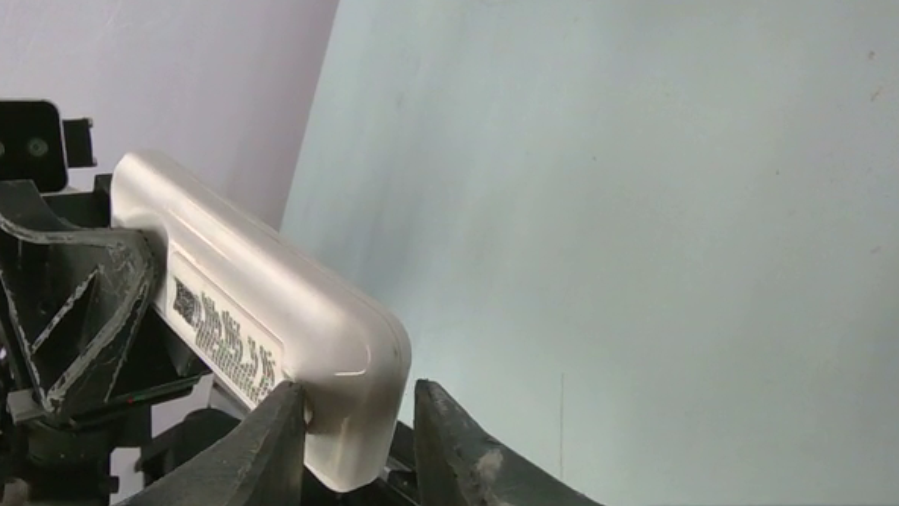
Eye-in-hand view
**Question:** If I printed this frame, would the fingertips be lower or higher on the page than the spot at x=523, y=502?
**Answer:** Higher

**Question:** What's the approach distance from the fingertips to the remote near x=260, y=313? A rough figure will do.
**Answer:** 2 cm

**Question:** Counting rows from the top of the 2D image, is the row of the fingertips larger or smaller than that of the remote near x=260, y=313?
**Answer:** Larger

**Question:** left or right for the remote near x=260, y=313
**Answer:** Left

